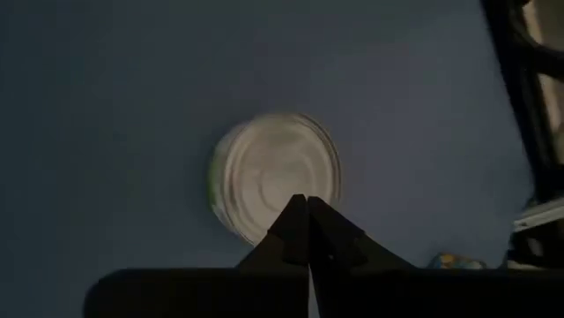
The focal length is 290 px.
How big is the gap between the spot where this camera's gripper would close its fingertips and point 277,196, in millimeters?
69

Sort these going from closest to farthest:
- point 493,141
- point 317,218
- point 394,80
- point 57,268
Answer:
point 317,218 → point 57,268 → point 394,80 → point 493,141

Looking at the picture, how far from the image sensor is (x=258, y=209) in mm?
172

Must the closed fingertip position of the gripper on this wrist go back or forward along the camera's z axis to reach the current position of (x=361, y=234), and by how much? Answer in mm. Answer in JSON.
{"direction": "back", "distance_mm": 35}

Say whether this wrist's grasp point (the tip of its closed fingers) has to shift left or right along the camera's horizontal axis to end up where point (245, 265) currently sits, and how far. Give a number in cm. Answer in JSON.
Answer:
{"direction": "left", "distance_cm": 1.8}

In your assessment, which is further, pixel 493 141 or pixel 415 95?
pixel 493 141

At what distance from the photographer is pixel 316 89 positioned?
22.7cm

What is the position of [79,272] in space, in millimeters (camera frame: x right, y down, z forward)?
(-104, 56, 144)

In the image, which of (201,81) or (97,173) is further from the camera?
(201,81)

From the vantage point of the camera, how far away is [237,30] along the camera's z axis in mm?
191

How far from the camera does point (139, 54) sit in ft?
0.52

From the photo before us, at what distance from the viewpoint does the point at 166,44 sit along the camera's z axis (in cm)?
16.7

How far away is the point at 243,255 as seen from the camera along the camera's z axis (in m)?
0.19

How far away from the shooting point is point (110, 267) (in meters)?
0.15

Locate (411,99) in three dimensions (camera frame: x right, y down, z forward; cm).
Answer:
(13.1, -6.4, 29.4)

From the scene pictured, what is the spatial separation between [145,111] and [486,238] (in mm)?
436

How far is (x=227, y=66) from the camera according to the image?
187 millimetres

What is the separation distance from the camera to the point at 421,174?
0.991 ft

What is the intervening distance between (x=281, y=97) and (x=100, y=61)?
113 mm

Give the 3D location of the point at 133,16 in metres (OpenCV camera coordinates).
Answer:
(-0.084, -0.081, 0.157)

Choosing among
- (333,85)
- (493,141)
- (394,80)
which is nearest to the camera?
(333,85)

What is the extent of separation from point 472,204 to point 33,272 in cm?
42.6

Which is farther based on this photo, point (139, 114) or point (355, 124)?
point (355, 124)

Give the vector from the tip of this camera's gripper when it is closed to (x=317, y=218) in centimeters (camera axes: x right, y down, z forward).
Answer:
(0.0, -0.2, -2.6)

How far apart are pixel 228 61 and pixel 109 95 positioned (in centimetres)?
7.4

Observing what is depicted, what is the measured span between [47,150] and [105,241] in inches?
2.10

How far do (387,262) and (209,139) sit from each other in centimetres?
14.3
